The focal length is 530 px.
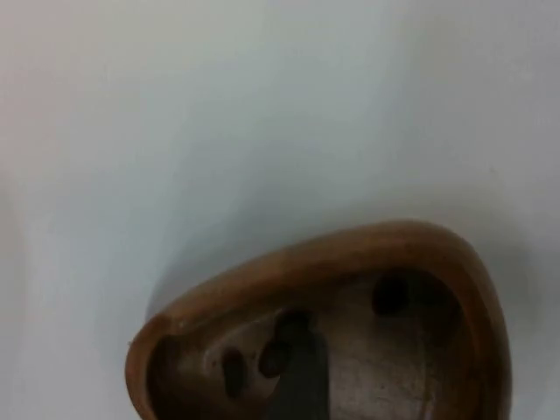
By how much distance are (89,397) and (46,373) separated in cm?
1.5

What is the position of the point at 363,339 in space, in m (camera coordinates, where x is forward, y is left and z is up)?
(0.145, -0.023, -0.031)

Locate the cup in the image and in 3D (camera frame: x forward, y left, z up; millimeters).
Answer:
[263, 274], at (142, 4, -13)

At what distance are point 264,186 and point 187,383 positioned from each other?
0.195 ft

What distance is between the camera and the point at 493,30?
14.0 cm

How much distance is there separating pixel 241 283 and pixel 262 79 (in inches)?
2.24

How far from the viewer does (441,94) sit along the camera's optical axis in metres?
0.14

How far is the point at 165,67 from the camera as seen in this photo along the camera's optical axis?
0.15m

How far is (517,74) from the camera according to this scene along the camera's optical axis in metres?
0.14

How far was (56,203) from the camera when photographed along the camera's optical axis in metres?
0.16

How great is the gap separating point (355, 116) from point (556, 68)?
0.05 metres

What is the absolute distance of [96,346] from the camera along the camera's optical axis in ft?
0.53

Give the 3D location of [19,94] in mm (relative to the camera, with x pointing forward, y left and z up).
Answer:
(158, 76, 38)

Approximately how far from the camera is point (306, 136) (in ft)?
0.49

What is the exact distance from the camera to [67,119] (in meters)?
0.16
